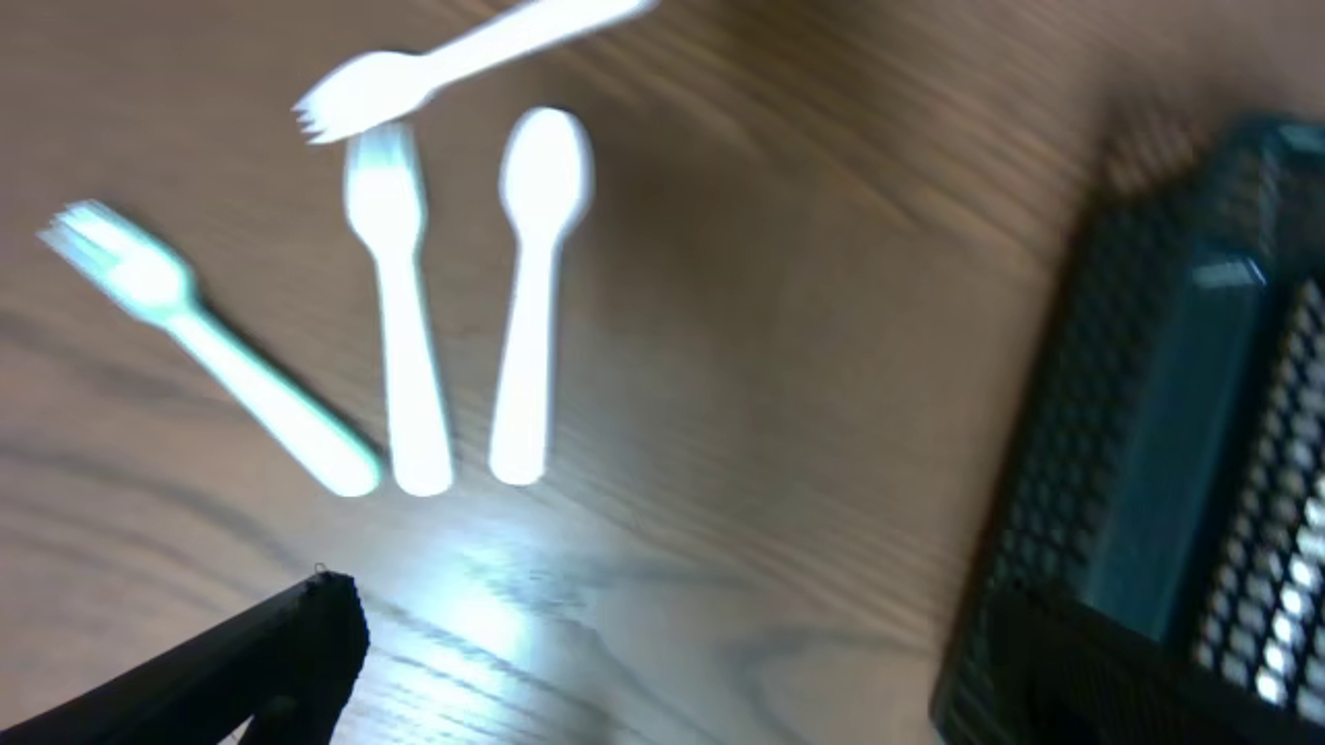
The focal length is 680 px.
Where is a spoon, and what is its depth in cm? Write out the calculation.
Pixel: (533, 292)
Edges: (534, 481), (548, 109)
Size in pixels = sqrt((548 - 534)^2 + (481 - 109)^2) = 372 px
Actual size: about 16.4 cm
Distance from the camera = focal length * actual size / size in pixels = 680 * 16.4 / 372 = 30.0 cm
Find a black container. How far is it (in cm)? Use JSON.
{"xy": [1191, 437], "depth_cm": 32.4}
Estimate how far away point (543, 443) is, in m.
0.300
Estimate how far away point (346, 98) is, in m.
0.288
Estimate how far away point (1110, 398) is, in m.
0.252
